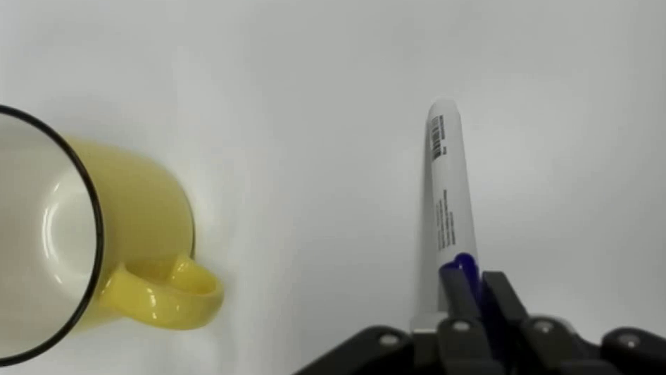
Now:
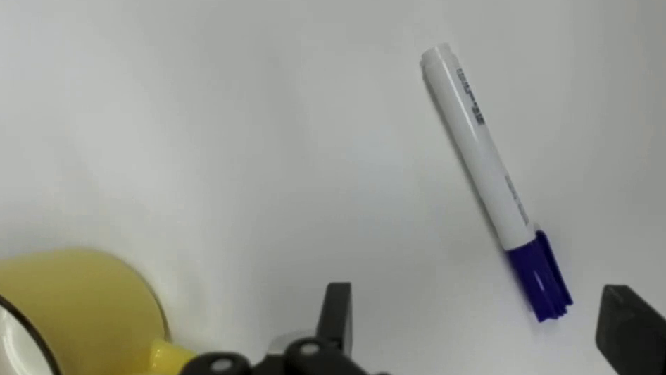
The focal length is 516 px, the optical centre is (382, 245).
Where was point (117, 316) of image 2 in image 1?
[158, 218]
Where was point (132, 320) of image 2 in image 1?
[168, 227]
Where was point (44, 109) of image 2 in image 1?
[151, 23]
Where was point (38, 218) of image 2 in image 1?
[111, 117]
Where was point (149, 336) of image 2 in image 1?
[177, 249]
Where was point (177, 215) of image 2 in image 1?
[236, 151]
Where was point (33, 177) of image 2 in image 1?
[120, 79]
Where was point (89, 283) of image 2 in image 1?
[144, 181]
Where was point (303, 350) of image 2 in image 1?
on the gripper
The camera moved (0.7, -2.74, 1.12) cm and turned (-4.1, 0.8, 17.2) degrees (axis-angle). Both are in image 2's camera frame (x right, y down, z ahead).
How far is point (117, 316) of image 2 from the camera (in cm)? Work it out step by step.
Match in image 1: (158, 218)
Lens distortion: small
Without the rotation = (158, 218) rotated by (4.1, -0.8, -17.2) degrees = (146, 250)
Parallax in y = 250 - 316 = -66 px
Pixels from centre = 250 - 245 = 5 px
Depth = (focal length * move down - pixels from centre * move ahead) / parallax = (516 * (-2.74) - 5 * 1.12) / (-66) = (-1413.84 - 5.6) / (-66) = -1419.44 / (-66) = 21.5 cm
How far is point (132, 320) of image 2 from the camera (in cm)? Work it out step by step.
Match in image 1: (168, 227)
Lens distortion: small
Without the rotation = (168, 227) rotated by (4.1, -0.8, -17.2) degrees = (158, 256)
Parallax in y = 256 - 320 = -64 px
Pixels from centre = 256 - 245 = 11 px
Depth = (focal length * move down - pixels from centre * move ahead) / parallax = (516 * (-2.74) - 11 * 1.12) / (-64) = (-1413.84 - 12.32) / (-64) = -1426.16 / (-64) = 22.3 cm
